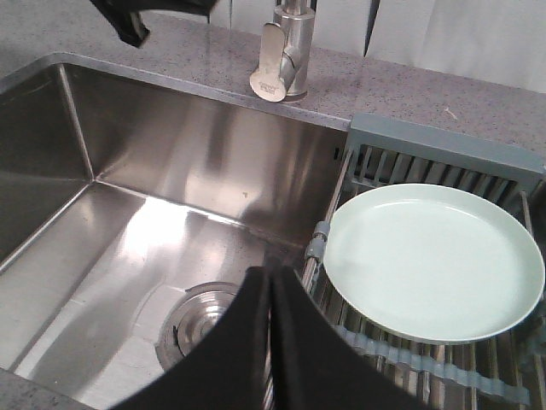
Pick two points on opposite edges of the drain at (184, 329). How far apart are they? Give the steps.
Actual size ≈ 12.0 cm
Endpoints: (160, 362), (220, 281)
Size in pixels = √((220 - 160)² + (362 - 281)²) = 101 px
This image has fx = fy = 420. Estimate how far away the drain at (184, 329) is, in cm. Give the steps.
Distance from the camera = focal length · actual size / size in pixels = 420 · 12.0 / 101 = 49.9 cm
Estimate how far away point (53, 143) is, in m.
0.567
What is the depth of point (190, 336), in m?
0.492
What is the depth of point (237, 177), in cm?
57.8
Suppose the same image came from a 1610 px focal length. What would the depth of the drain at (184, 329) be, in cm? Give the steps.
Distance from the camera = focal length · actual size / size in pixels = 1610 · 12.0 / 101 = 191.3 cm
